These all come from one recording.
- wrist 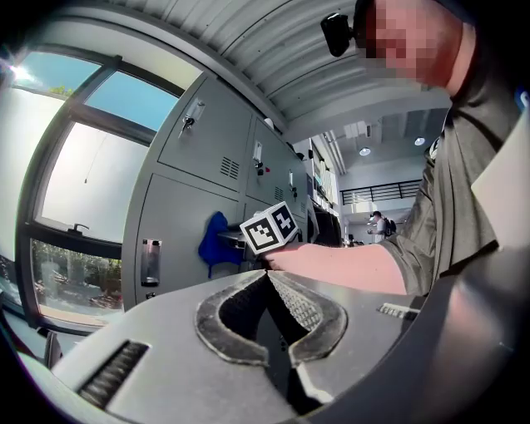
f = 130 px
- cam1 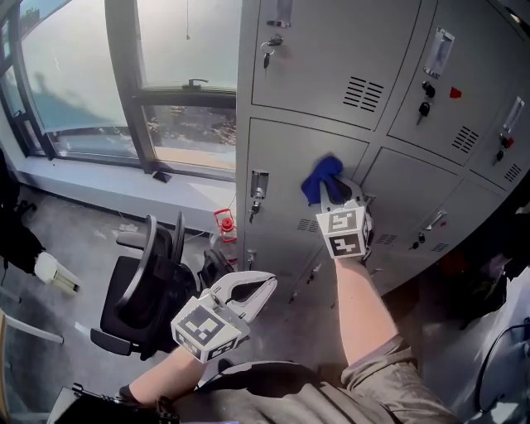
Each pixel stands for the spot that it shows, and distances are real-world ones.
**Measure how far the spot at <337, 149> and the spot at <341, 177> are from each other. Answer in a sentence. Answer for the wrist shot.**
In the real scene, the spot at <337, 149> and the spot at <341, 177> are separated by 130.6 cm, point to point.

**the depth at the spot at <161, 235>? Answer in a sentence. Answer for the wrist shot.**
The camera is separated from the spot at <161, 235> by 23.2 cm.

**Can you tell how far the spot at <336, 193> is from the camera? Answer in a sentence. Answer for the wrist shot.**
From where the picture was taken, the spot at <336, 193> is about 461.4 cm away.

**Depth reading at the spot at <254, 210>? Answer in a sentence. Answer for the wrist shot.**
From the lens, the spot at <254, 210> is about 46.7 cm away.

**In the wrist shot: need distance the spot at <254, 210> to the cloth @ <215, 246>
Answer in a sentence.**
Taking depth into account, the spot at <254, 210> and the cloth @ <215, 246> are 20.2 cm apart.

